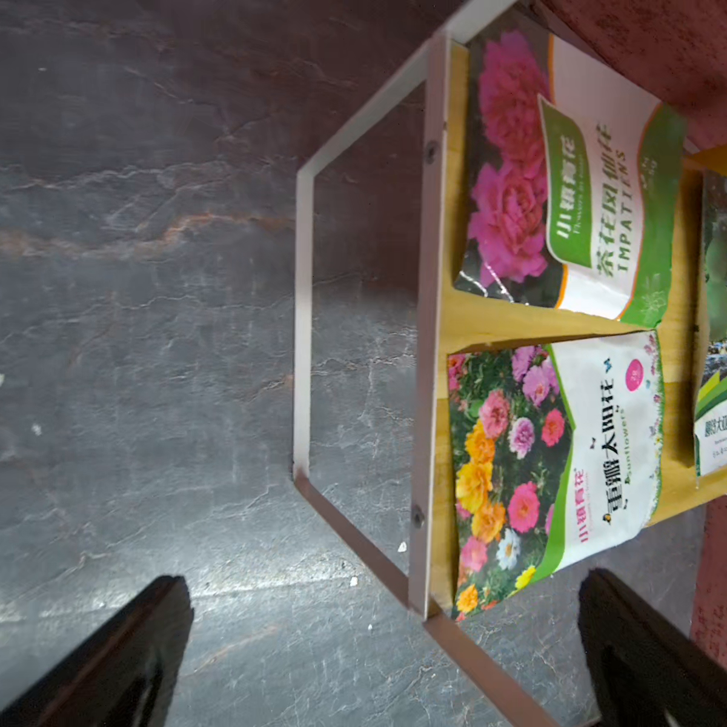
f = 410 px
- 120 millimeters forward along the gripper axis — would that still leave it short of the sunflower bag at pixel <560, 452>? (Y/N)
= N
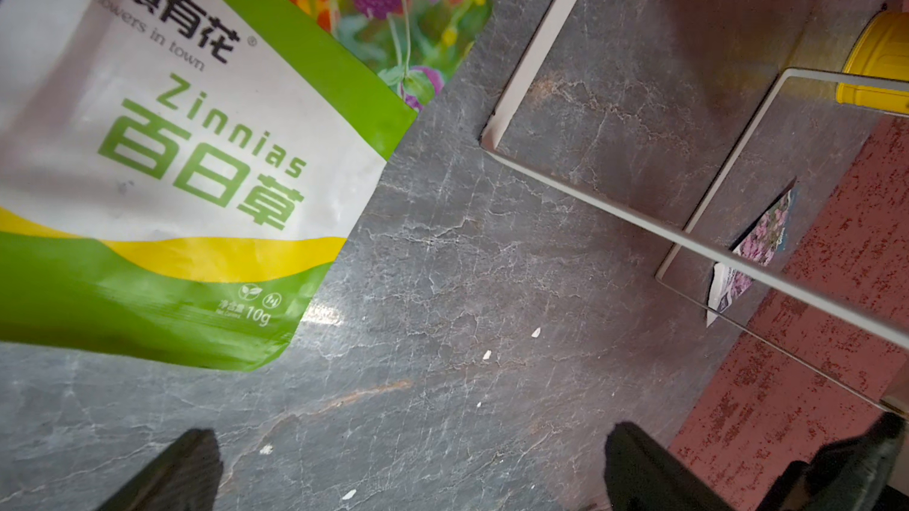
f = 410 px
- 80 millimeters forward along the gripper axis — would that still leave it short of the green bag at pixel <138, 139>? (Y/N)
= N
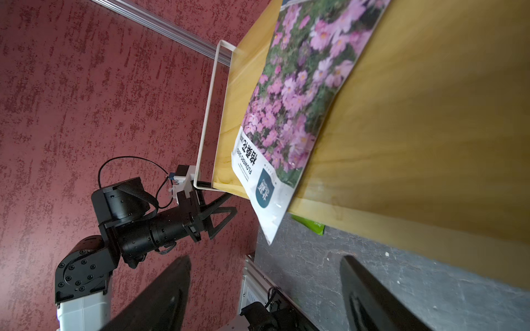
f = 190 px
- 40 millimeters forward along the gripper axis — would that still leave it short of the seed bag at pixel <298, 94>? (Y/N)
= Y
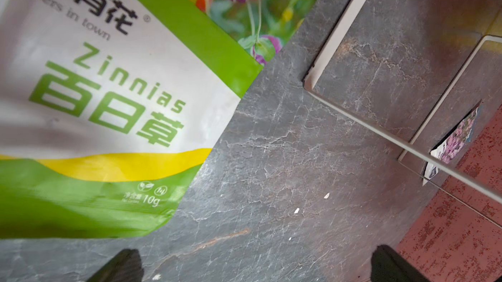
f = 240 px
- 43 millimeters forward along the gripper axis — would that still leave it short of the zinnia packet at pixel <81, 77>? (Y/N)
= N
